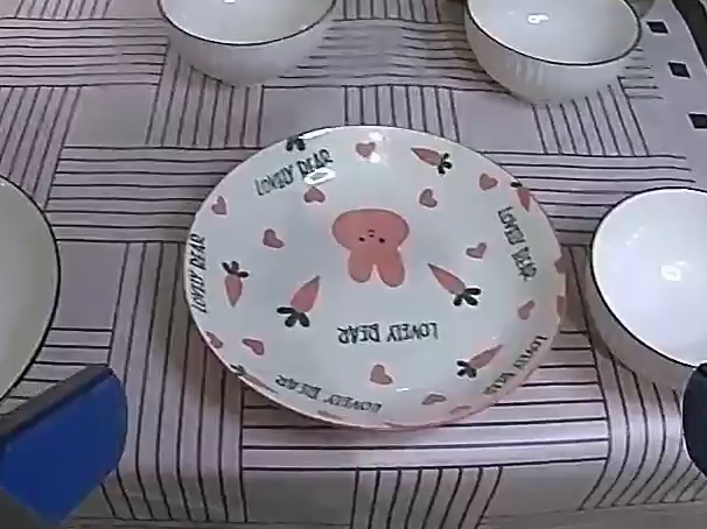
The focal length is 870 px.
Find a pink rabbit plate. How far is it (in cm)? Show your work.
Location: (372, 277)
Endpoints: (187, 277), (565, 277)
Size in pixels = 565 − 187 = 378 px
Actual size ≈ 20.0 cm
Distance = focal length × actual size / size in pixels = 870 × 20.0 / 378 = 46.0 cm
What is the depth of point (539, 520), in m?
0.468
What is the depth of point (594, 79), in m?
0.556
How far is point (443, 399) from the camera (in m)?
0.419
